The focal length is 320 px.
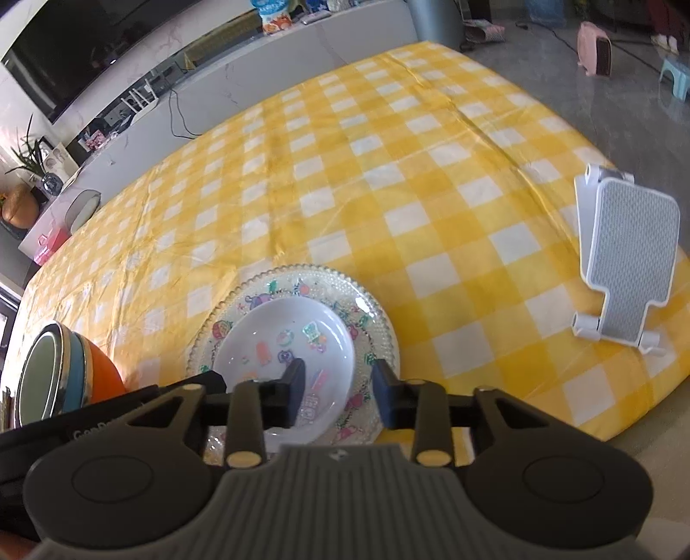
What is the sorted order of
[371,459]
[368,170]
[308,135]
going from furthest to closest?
[308,135] > [368,170] > [371,459]

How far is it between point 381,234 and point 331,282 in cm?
6.3

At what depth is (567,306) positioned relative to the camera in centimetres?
16.7

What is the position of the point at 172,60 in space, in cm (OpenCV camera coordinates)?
(-94.2, -129.8, 130.2)

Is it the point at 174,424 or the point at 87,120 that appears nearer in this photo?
the point at 174,424

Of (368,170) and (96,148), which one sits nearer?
(368,170)

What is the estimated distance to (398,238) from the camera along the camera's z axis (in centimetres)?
23.7

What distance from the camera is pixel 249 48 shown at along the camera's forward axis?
1.261 metres

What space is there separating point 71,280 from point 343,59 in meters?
1.559

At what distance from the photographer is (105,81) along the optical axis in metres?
1.214

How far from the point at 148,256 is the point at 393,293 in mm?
308

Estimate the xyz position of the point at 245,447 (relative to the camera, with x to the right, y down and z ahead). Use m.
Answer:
(-0.020, 0.033, 0.060)

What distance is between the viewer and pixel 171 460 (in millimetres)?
52

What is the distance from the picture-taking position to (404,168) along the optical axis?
0.273 meters

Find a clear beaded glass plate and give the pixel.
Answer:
(371, 328)

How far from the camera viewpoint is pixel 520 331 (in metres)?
0.172

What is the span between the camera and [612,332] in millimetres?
140

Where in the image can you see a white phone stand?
(625, 254)

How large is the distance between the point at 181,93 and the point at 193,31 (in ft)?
1.348
